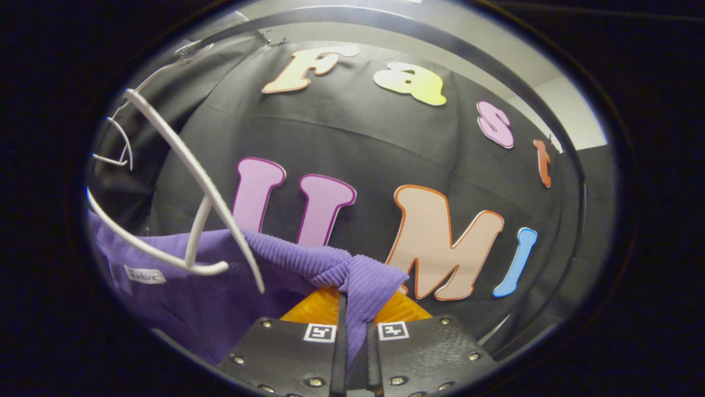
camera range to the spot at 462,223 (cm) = 36.4
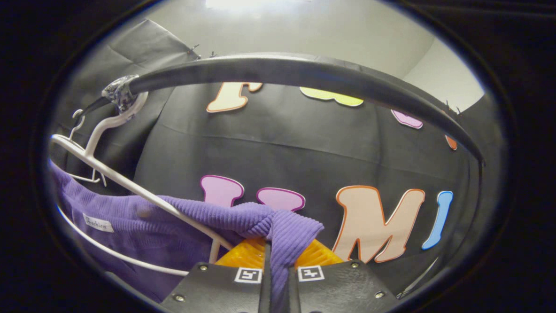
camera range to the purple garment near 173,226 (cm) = 10.0
